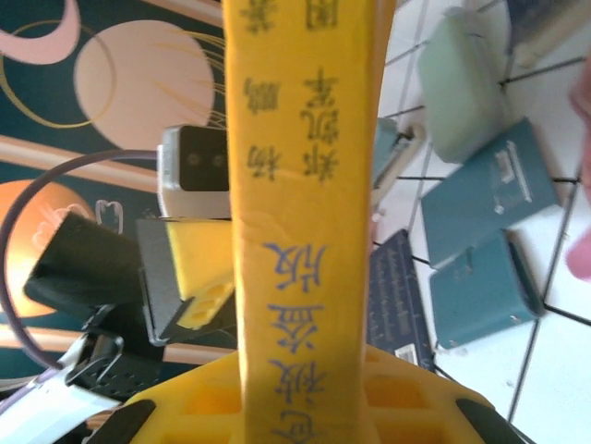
Distance of the surface at <432, 81> from the lens? In metres, please. Tell me briefly.
The surface at <432, 81> sits about 0.412m away.
Along the viewing direction, how far away is the surface at <140, 30>? In metres, please. Tell me briefly.
Its depth is about 0.683m.
Tell me the distance from the viewpoint to the surface at <177, 113>. In metres, please. Tell me briefly.
It's 0.720m away.
Would you say the surface at <54, 323> lies more than 0.9m from where the camera is? Answer yes or no.
No.
depth from camera for the surface at <530, 265>
In metres, please. Tell me briefly.
The surface at <530, 265> sits about 0.300m away.
